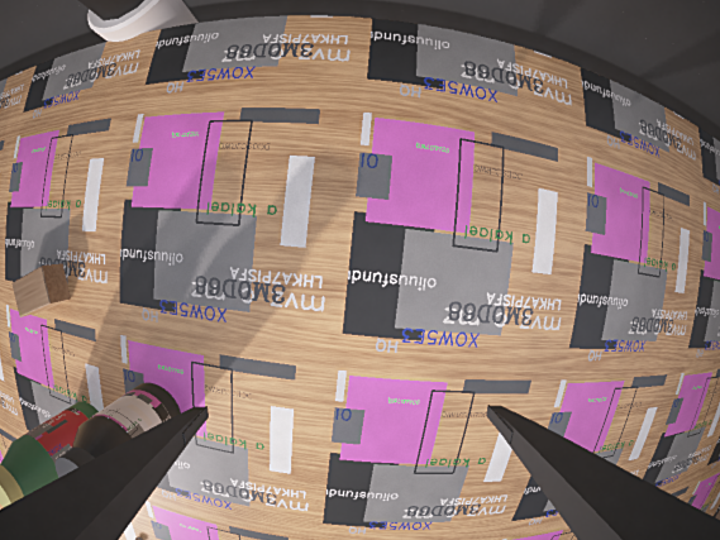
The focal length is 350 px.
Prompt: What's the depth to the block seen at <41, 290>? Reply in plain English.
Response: Somewhere near 17.9 cm.

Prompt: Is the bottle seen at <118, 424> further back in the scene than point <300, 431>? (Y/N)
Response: N

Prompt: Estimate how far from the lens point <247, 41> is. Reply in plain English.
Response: 19.4 cm.

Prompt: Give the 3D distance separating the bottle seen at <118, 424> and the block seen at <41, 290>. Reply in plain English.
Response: Roughly 12.6 cm.

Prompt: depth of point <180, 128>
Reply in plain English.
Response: Roughly 19.8 cm from the viewpoint.

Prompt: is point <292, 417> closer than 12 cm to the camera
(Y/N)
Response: N

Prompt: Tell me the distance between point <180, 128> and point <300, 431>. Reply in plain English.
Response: I get 22.2 cm.

